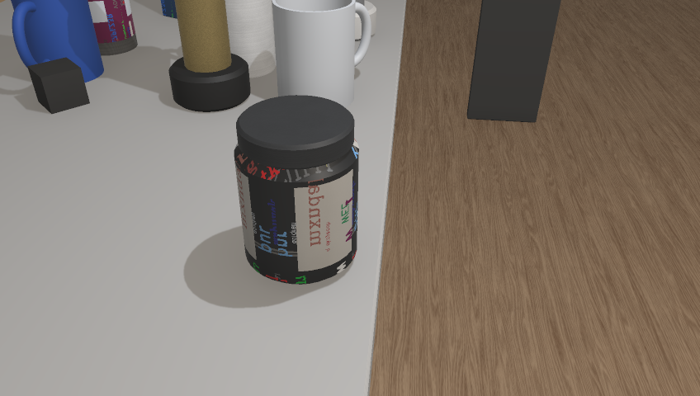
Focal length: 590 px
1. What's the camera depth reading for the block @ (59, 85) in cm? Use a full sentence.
The camera's distance to the block @ (59, 85) comes out to 55.0 centimeters.
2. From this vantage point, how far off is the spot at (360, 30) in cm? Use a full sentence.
The depth of the spot at (360, 30) is 72.2 centimeters.
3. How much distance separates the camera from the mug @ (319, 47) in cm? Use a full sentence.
The mug @ (319, 47) has a depth from the camera of 52.7 centimeters.
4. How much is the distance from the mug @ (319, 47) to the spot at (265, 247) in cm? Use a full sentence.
Between the mug @ (319, 47) and the spot at (265, 247), the distance is 24.4 centimeters.
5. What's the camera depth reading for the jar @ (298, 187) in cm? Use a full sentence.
The z-distance from the camera to the jar @ (298, 187) is 31.8 centimeters.
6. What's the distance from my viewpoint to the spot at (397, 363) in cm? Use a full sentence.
The picture puts the spot at (397, 363) at a depth of 108.0 centimeters.
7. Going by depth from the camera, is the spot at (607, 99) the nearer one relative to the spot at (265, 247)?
no
